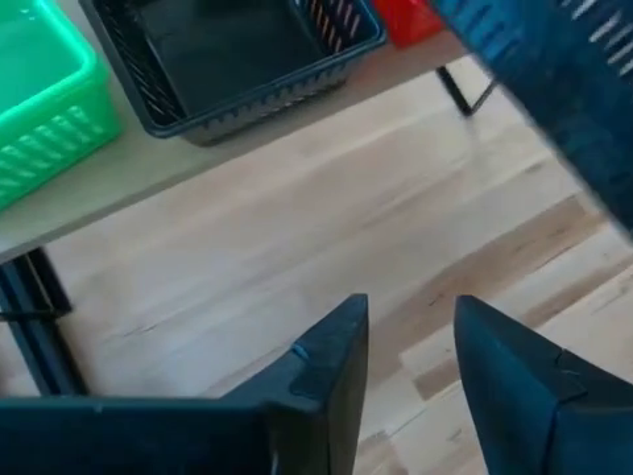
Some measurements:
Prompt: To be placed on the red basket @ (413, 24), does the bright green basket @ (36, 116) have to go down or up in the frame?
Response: up

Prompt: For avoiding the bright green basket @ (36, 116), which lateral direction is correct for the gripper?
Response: right

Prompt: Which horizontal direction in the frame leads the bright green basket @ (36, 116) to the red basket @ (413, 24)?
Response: right

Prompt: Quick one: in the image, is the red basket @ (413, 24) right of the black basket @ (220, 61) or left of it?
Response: right

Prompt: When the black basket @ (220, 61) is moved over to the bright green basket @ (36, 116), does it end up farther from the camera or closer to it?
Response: closer

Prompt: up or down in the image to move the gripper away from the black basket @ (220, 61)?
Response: down

